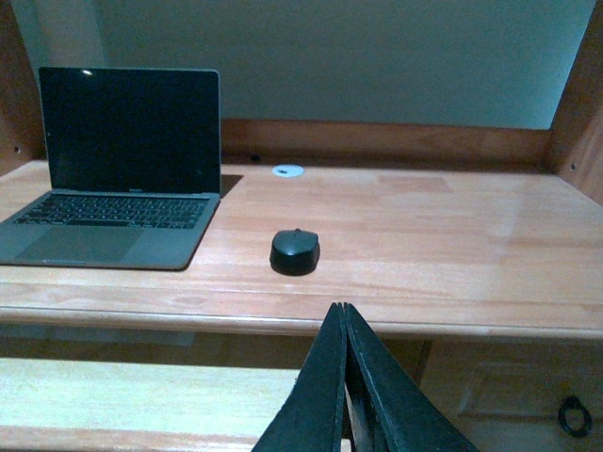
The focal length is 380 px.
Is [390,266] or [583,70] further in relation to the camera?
[583,70]

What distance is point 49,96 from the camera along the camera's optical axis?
59.2 centimetres

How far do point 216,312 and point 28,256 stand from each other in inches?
10.46

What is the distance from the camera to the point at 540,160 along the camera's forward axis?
0.802 meters

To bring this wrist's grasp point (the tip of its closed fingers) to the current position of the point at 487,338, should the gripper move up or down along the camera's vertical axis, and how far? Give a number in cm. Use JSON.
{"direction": "down", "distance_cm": 8.8}

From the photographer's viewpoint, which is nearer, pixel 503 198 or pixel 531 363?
pixel 531 363

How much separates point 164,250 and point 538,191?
2.104 ft

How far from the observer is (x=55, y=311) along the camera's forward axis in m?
0.386

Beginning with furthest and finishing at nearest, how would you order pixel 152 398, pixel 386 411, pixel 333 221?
1. pixel 333 221
2. pixel 152 398
3. pixel 386 411

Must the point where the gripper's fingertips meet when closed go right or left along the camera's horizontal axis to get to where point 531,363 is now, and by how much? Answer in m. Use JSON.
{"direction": "right", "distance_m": 0.241}

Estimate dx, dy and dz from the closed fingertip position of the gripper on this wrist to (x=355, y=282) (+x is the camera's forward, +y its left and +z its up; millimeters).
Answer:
(342, -55, -38)

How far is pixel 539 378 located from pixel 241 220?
42.9 centimetres

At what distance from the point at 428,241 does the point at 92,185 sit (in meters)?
0.555

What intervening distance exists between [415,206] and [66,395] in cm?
53.6

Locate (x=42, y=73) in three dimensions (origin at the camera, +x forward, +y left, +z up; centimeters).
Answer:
(58.2, 40.6, 24.6)

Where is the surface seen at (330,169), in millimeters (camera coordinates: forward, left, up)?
(767, -58, 126)

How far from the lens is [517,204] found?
0.625 metres

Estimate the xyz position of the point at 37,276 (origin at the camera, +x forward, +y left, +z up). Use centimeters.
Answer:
(43.8, 31.2, -5.4)

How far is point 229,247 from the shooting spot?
507 millimetres

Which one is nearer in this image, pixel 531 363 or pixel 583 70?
pixel 531 363

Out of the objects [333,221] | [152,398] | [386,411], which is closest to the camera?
[386,411]

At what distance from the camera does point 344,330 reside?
8.5cm

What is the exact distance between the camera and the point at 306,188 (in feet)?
2.230

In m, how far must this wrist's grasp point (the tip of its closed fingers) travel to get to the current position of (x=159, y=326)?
0.338

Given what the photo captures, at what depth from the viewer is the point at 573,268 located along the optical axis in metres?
0.466

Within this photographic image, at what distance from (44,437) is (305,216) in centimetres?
40.8

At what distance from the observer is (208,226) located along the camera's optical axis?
55.7cm
